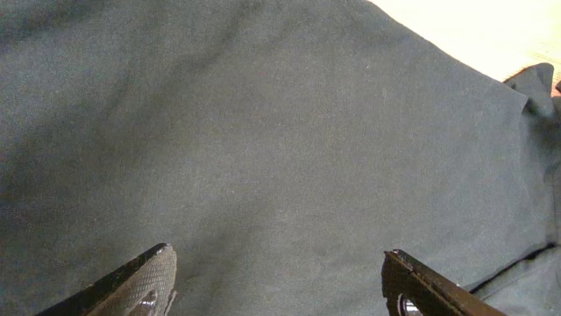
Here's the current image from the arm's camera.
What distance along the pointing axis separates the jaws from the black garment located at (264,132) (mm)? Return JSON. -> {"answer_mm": 115}
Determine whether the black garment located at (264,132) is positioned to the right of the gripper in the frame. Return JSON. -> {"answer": false}
